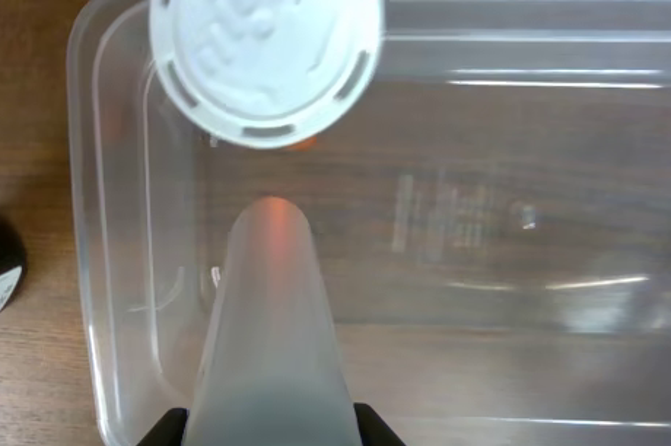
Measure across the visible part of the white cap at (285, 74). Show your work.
Actual span ~ 3.1 cm
Opposite edges: (158, 74), (372, 74)
Apparent span = 372 - 158 = 214 px
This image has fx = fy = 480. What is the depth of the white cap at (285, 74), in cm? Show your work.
Distance from the camera = focal length * actual span / apparent span = 480 * 3.1 / 214 = 7.0 cm
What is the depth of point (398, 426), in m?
0.243
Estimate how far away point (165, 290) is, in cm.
22.8
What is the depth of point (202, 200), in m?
0.217
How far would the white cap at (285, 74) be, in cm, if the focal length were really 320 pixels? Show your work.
Distance from the camera = focal length * actual span / apparent span = 320 * 3.1 / 214 = 4.6 cm
